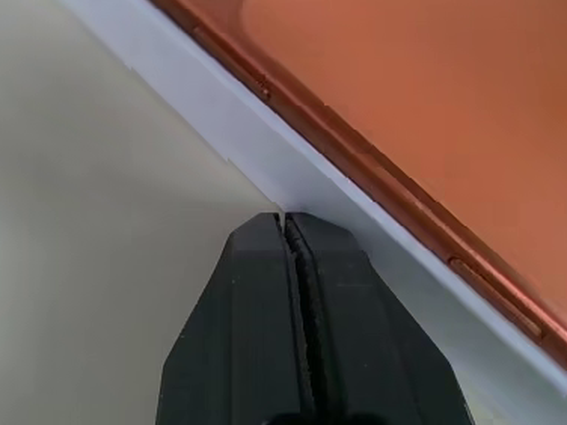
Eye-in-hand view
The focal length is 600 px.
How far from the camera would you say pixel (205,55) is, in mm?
90
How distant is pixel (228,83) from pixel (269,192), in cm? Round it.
2
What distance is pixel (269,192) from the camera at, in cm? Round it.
10
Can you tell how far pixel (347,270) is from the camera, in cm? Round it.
7
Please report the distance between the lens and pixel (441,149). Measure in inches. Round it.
4
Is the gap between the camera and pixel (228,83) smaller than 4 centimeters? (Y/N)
N
